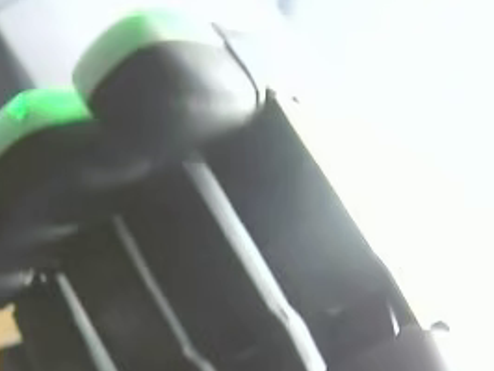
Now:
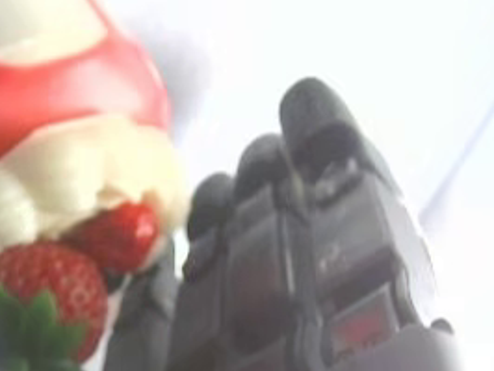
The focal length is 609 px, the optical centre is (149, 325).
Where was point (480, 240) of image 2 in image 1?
[308, 30]
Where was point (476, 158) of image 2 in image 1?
out of view
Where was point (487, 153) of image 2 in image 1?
out of view
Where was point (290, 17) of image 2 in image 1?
out of view
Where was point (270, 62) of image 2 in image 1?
out of view
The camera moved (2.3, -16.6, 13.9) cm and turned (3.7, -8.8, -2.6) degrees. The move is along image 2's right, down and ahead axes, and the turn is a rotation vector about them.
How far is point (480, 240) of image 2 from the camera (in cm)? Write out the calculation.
Match in image 1: (308, 30)
Lens distortion: small
With the camera's turn undone = (308, 30) rotated by (-3.7, 8.8, 2.6) degrees = (420, 72)
Shift in y = 72 − 240 = -168 px
Pixels from centre = 72 − 325 = -253 px
Depth = (focal length × move down − pixels from centre × move ahead) ÷ shift = (609 × (-16.6) − (-253) × 13.9) ÷ (-168) = (-10109.4 − (-3516.7)) ÷ (-168) = -6592.7 ÷ (-168) = 39.2 cm
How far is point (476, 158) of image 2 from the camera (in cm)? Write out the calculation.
Match in image 1: out of view, so can't triangulate
Depth by eye ≈ 35.0 cm
